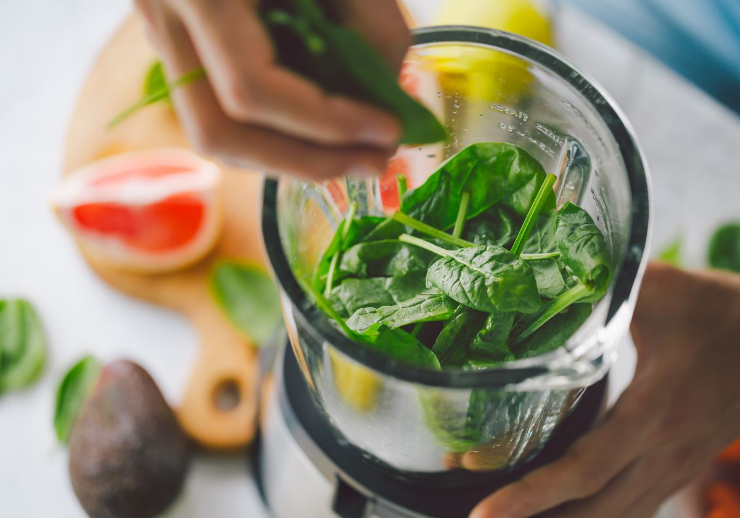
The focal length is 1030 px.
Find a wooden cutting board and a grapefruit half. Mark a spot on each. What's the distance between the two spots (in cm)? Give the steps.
Wooden cutting board: pixel (188, 282), depth ~ 64.0 cm
Grapefruit half: pixel (144, 208), depth ~ 62.9 cm
Gap across the image ~ 5.1 cm
Depth gap = 64.0 - 62.9 = 1.1 cm
Total distance = sqrt(gap across the image**2 + depth gap**2) = sqrt(5.1**2 + 1.1**2) = 5.2 cm
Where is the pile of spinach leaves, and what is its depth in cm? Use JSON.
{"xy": [467, 266], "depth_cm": 39.2}
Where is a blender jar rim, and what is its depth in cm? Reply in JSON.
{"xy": [620, 280], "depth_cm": 38.5}
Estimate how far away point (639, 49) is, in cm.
74.5
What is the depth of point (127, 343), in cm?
64.1
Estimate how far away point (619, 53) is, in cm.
75.7
